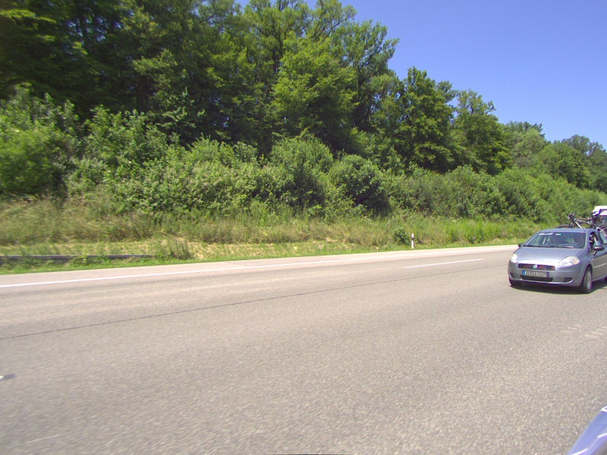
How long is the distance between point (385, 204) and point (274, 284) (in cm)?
2460

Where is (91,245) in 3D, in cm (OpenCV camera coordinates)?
(-928, 76, 1668)

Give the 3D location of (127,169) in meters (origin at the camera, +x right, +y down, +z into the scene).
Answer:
(-10.00, -3.17, 21.60)

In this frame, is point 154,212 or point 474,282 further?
point 154,212

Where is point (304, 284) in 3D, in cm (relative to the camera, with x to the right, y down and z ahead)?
(2, 141, 975)

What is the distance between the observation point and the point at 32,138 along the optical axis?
17.0 m

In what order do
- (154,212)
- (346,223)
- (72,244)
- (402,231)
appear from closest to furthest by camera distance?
1. (72,244)
2. (154,212)
3. (346,223)
4. (402,231)

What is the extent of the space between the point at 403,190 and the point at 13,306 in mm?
31111

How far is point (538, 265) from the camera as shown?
28.5 feet

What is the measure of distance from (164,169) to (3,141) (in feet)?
24.8

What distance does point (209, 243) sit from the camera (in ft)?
65.9

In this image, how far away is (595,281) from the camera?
28.0ft

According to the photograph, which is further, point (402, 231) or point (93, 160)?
point (402, 231)

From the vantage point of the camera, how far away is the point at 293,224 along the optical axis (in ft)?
79.8

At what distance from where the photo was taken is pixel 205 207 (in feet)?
71.8

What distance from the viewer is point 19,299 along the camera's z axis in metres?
7.97

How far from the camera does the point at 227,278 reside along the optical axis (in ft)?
36.6

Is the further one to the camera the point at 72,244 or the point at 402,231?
the point at 402,231

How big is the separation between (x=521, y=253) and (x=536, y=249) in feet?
1.17

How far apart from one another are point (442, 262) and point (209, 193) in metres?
13.6

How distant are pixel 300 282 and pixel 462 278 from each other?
15.4 feet

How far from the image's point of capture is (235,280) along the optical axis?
35.7ft

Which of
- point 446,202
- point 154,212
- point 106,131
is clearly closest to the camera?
point 154,212
